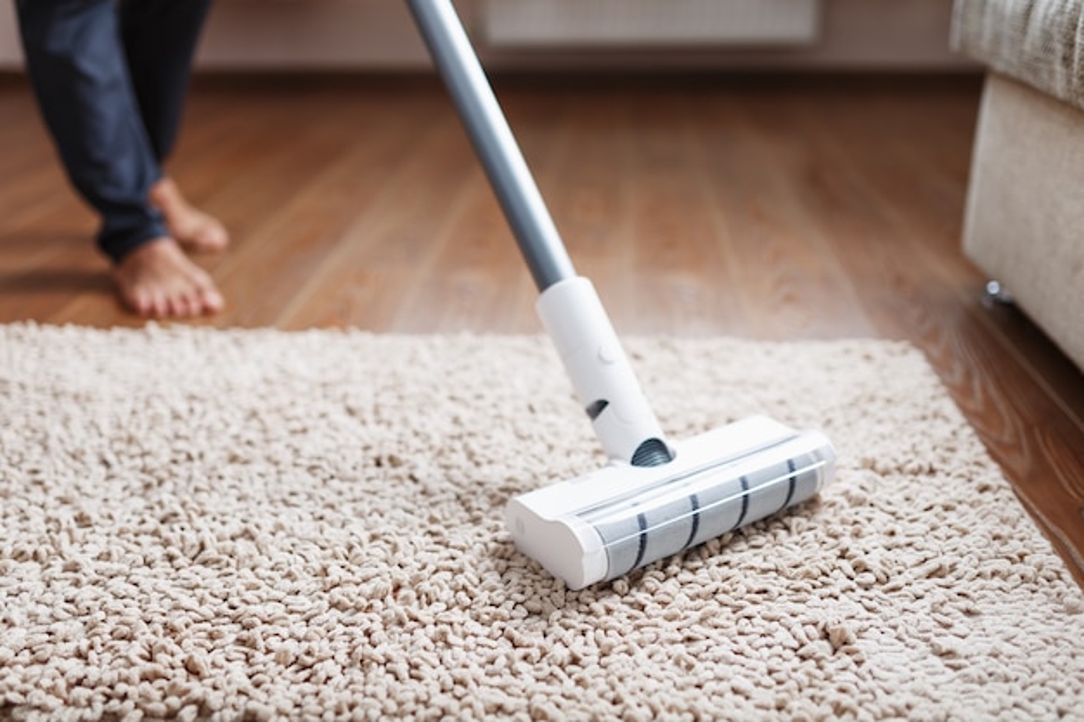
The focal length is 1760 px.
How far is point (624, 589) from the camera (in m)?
1.244
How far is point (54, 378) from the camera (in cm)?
161.3
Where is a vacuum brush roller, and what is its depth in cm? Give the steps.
Location: (669, 499)
Edges: (520, 547), (832, 447)
Size in the image = sqrt((832 - 520)**2 + (547 - 447)**2) = 328 px
True size ~ 23.5 cm
Depth = focal length * true size / size in the image = 1760 * 23.5 / 328 = 126.1 cm
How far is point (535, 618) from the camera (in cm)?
121.7
